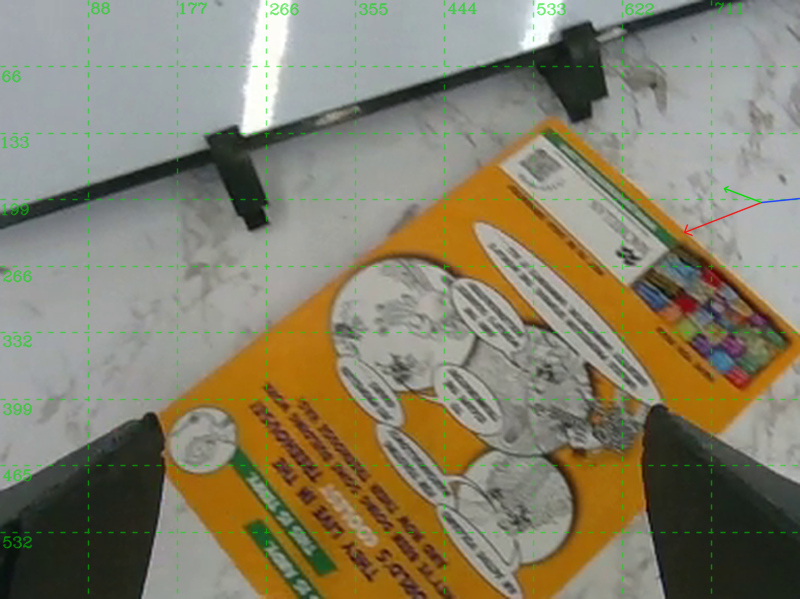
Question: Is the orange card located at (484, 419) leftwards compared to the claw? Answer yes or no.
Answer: No.

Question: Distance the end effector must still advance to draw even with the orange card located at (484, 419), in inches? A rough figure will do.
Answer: 3 in.

